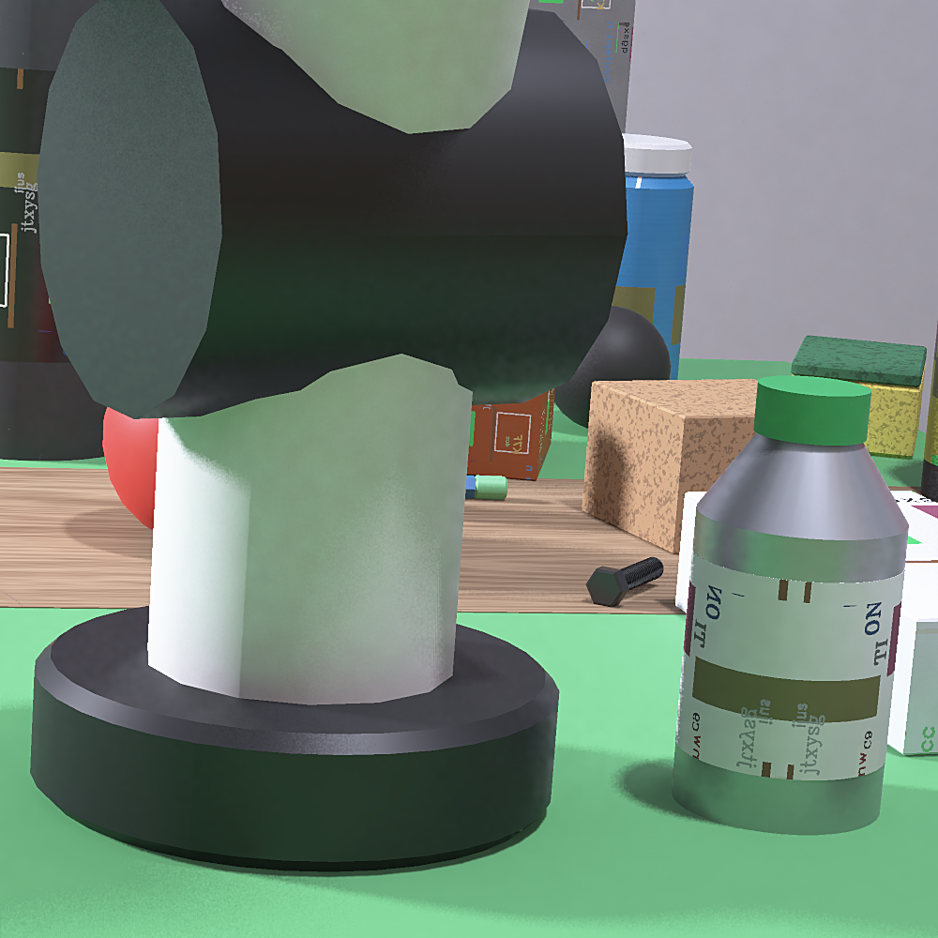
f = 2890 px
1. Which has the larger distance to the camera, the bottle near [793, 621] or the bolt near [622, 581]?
the bolt
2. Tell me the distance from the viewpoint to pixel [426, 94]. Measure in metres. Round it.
about 0.69 m
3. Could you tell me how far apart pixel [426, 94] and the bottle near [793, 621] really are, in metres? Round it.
about 0.17 m
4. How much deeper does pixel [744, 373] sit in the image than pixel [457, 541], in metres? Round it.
about 0.75 m
